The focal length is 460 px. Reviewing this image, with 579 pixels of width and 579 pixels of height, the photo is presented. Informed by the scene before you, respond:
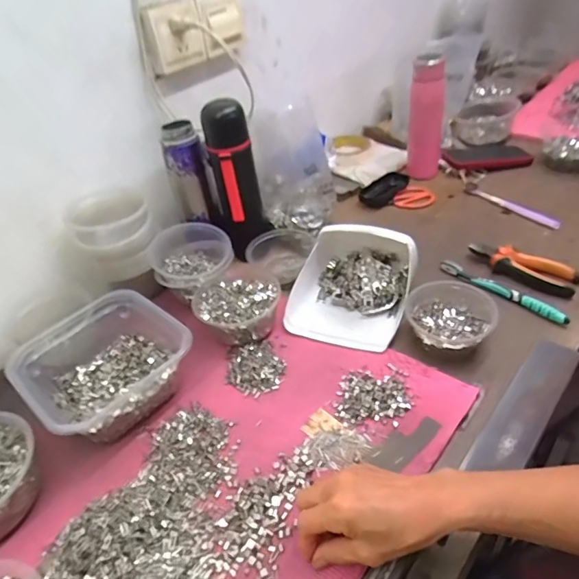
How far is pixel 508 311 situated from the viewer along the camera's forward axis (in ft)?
2.01

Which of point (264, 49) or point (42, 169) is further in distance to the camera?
point (264, 49)

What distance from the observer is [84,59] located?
24.96 inches

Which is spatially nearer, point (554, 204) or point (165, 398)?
point (165, 398)

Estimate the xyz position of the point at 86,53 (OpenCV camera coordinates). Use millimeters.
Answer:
(-278, -324, 633)

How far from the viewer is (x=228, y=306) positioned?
0.60 metres

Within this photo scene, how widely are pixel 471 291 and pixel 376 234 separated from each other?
0.14 m

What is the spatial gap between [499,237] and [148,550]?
70.9 centimetres

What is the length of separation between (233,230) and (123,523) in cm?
46.6

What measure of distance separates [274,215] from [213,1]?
343mm

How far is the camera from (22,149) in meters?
0.61

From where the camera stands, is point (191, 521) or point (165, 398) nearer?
point (191, 521)

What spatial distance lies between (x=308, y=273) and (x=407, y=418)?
25.5 centimetres

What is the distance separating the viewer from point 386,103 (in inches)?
43.86

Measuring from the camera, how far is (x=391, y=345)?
1.917 ft

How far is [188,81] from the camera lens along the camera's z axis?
75.5cm

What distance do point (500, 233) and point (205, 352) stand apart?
0.55 meters

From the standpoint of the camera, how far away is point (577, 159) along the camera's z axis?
2.815ft

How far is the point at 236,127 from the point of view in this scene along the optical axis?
65.1 cm

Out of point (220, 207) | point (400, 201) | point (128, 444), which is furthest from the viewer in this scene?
point (400, 201)

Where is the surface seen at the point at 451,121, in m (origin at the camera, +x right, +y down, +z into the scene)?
(0.355, -0.367, 1.011)

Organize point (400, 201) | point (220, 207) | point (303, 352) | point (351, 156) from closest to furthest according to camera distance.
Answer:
point (303, 352)
point (220, 207)
point (400, 201)
point (351, 156)

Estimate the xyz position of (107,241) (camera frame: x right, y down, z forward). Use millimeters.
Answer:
(-252, -66, 639)
